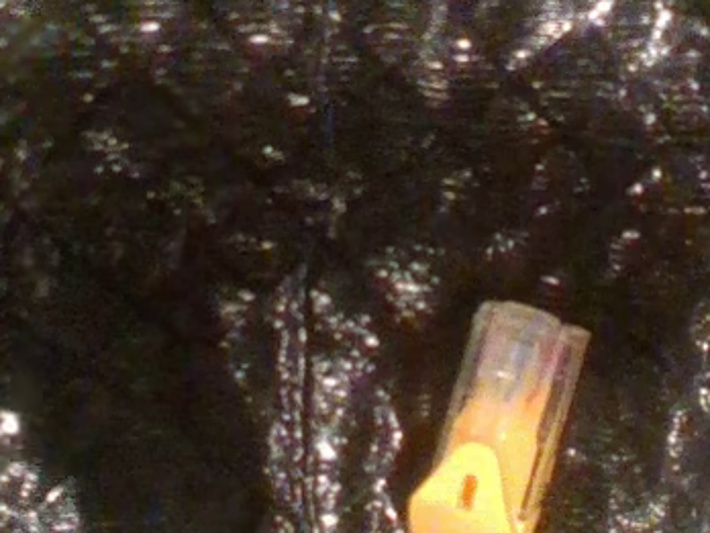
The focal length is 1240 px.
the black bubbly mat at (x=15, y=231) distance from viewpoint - 0.123 m.
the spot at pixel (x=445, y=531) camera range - 0.129 m.
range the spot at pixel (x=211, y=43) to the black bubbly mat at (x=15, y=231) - 0.027 m.
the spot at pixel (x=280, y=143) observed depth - 0.122 m.
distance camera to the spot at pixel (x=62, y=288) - 0.126 m.
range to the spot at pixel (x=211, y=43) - 0.117 m.
